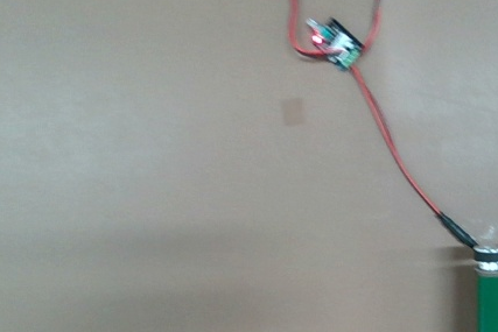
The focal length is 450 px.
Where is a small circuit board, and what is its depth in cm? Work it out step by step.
Position in the image: (332, 39)
Edge pixels: (311, 18), (354, 61)
Size in pixels = √((354 - 311)² + (61 - 18)²) = 61 px
Actual size ≈ 6.8 cm
Distance = focal length · actual size / size in pixels = 450 · 6.8 / 61 = 50.2 cm
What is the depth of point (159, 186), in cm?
53.1
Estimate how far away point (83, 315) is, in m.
0.556
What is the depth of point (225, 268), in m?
0.536
